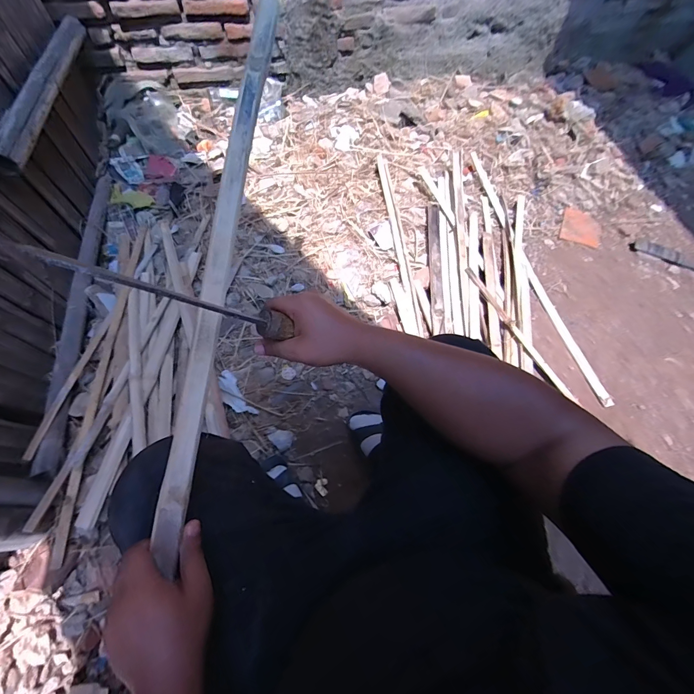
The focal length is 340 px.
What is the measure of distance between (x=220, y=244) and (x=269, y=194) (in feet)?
2.781

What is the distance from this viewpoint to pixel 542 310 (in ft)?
3.297

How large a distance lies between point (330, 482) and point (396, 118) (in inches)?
51.65

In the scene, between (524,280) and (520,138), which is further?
(520,138)

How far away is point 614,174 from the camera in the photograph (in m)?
1.307

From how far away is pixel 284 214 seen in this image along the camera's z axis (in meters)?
1.107

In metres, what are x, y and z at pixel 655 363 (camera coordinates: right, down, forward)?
(0.838, 0.045, 0.932)

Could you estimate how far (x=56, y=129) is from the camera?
39.35 inches

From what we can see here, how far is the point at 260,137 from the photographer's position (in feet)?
4.162

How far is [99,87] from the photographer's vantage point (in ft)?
4.002

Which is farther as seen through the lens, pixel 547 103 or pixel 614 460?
pixel 547 103

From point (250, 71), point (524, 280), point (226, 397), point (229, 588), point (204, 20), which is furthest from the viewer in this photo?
point (204, 20)

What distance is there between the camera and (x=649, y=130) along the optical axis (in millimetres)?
1456

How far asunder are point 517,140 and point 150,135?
1.327 metres

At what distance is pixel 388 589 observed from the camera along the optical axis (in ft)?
1.224

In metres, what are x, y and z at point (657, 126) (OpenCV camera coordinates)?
(1.347, -0.954, 1.486)

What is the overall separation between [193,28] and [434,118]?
920mm

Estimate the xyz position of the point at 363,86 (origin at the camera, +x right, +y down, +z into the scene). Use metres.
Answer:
(0.070, -1.093, 1.440)

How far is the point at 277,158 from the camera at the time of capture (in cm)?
123.9

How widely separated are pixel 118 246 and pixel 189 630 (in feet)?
3.530

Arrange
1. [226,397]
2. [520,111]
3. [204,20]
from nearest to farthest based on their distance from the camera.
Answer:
[226,397], [204,20], [520,111]

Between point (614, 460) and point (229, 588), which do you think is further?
point (229, 588)

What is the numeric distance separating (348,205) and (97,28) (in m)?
1.051
